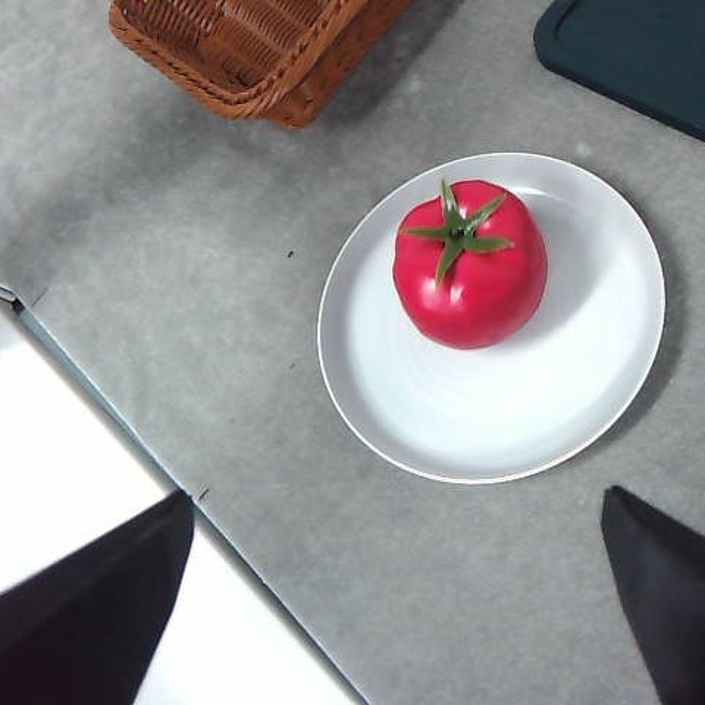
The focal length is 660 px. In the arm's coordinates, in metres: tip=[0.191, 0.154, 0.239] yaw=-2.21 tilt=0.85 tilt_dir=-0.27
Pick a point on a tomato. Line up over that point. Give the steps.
Tomato: pixel (469, 265)
Spot straight below the gripper: (575, 588)
Gap right in the image ≈ -0.025 m
Gap up in the image ≈ 0.139 m
Image right, in the arm's axes = (cos(yaw), sin(yaw)) = (cos(-2.21), sin(-2.21)) = (-0.597, -0.803)
Image up, in the arm's axes = (-sin(yaw), cos(yaw)) = (0.803, -0.597)
Move = gap right · image right + gap up · image up = -0.025 · (-0.597, -0.803) + 0.139 · (0.803, -0.597) = (0.127, -0.063) m
Goal = tip + move = (0.191, 0.154) + (0.127, -0.063) = (0.318, 0.091) m
Distance to move = √(0.127² + (-0.063)²) = 0.142 m
Lined up to begin with (within 0.02 m)? 0.142 ≥ 0.02, so no
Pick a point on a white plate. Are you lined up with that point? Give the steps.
White plate: pixel (498, 411)
Spot straight below the gripper: (575, 588)
Gap right in the image ≈ -0.029 m
Gap up in the image ≈ 0.087 m
Image right, in the arm's axes = (cos(yaw), sin(yaw)) = (cos(-2.21), sin(-2.21)) = (-0.597, -0.803)
Image up, in the arm's axes = (-sin(yaw), cos(yaw)) = (0.803, -0.597)
Move = gap right · image right + gap up · image up = -0.029 · (-0.597, -0.803) + 0.087 · (0.803, -0.597) = (0.087, -0.029) m
Goal = tip + move = (0.191, 0.154) + (0.087, -0.029) = (0.278, 0.125) m
Distance to move = √(0.087² + (-0.029)²) = 0.092 m
Lined up (within 0.02 m)? 0.092 ≥ 0.02, so no
